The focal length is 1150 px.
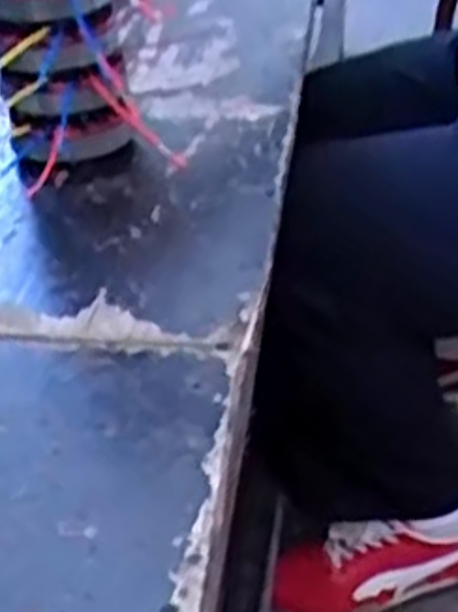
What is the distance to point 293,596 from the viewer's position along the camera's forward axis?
1.119 metres

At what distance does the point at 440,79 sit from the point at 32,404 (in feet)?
2.117

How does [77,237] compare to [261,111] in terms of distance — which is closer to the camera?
[77,237]

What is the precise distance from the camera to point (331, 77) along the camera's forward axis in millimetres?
1070

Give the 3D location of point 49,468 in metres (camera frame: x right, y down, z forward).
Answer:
(-0.084, 0.076, 0.527)

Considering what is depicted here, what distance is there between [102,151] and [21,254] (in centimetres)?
11.8

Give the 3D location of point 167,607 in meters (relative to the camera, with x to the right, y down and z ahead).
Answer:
(-0.024, 0.120, 0.449)

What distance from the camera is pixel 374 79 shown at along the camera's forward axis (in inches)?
41.48

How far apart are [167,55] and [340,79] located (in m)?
0.196

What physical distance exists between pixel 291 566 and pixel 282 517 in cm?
5.2

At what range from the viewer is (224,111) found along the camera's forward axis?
2.790 ft

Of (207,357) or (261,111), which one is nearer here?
(207,357)

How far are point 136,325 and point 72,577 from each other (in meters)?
0.181

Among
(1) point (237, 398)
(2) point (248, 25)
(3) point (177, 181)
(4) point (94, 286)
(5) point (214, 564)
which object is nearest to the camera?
(5) point (214, 564)

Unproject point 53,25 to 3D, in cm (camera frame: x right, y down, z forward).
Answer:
(-11.0, -17.4, 72.5)

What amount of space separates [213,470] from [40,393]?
11.0cm

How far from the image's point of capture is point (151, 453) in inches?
20.94

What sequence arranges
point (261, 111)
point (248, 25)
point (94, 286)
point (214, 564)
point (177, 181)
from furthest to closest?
1. point (248, 25)
2. point (261, 111)
3. point (177, 181)
4. point (94, 286)
5. point (214, 564)

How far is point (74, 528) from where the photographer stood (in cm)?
48.9

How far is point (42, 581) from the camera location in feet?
1.530

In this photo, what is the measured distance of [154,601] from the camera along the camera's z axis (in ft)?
1.483

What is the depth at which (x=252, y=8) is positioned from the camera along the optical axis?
39.95 inches

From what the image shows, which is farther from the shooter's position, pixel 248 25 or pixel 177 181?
pixel 248 25
